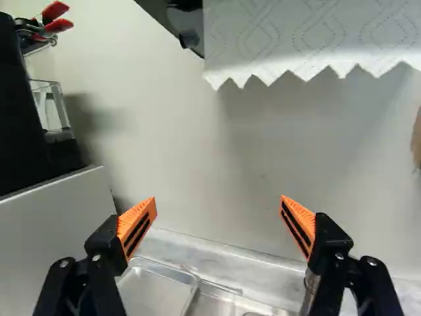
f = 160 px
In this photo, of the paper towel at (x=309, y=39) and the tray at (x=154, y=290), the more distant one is the tray.
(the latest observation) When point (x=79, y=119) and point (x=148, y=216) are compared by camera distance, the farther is point (x=79, y=119).
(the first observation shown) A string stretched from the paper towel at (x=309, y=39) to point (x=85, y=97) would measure 546 mm.
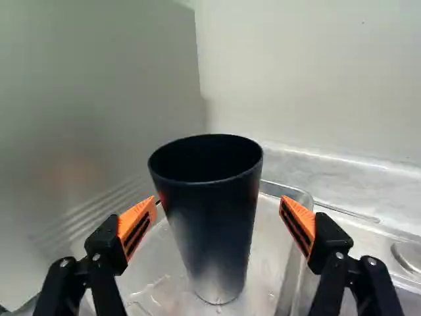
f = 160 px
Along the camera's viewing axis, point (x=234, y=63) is 319 mm out.
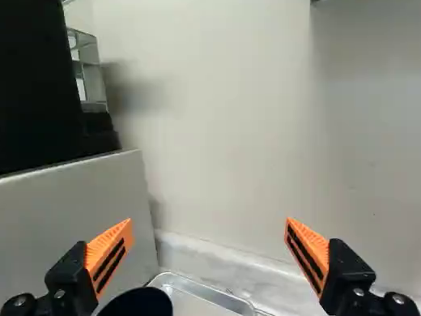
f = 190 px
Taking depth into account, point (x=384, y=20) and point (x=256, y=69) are 162 mm apart.
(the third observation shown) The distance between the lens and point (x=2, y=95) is 226 mm.
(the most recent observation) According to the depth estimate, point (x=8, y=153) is 226 mm from the camera.
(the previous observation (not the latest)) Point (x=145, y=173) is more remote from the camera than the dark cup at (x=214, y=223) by 137 mm.
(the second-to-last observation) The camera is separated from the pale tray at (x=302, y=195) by 292 mm.
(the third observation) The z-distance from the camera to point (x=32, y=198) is 221 mm.
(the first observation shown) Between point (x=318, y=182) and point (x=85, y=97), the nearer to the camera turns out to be point (x=318, y=182).
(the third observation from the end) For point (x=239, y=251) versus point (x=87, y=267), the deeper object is point (x=239, y=251).
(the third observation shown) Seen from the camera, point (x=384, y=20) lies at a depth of 251 mm.
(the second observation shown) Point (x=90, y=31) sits 147 mm from the camera.
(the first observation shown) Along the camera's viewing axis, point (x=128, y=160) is 446 mm out.
